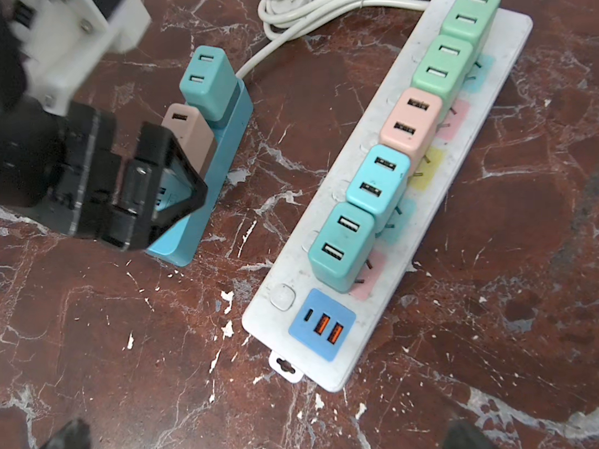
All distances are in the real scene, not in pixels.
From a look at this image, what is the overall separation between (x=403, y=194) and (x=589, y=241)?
0.424ft

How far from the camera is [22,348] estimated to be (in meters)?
0.303

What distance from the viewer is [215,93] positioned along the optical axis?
27.8 centimetres

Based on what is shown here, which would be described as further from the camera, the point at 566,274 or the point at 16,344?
the point at 16,344

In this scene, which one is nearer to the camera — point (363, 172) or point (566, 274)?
point (363, 172)

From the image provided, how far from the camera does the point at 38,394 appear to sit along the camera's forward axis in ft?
0.949

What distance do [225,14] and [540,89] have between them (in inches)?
11.93

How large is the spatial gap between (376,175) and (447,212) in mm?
94

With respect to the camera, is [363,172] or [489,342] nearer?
[363,172]

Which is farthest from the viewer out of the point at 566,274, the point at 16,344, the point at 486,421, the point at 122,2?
the point at 16,344

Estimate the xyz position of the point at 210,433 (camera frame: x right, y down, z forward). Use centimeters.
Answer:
(-6.5, 14.1, 26.4)

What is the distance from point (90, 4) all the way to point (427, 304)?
0.274 m

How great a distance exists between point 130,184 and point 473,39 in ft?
0.761

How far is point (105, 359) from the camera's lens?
11.47 inches

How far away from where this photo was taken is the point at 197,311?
294 mm

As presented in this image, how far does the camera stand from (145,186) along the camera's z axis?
197 millimetres

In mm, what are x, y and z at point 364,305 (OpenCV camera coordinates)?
(41, 50, 252)

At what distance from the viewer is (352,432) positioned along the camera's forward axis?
255 mm

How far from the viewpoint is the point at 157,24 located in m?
0.405

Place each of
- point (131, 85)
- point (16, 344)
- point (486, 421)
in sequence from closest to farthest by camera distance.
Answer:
1. point (486, 421)
2. point (16, 344)
3. point (131, 85)

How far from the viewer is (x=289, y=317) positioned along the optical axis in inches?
10.03

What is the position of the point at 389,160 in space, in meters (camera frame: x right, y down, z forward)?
(0.053, -0.036, 0.234)

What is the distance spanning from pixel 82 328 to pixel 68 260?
0.063 metres
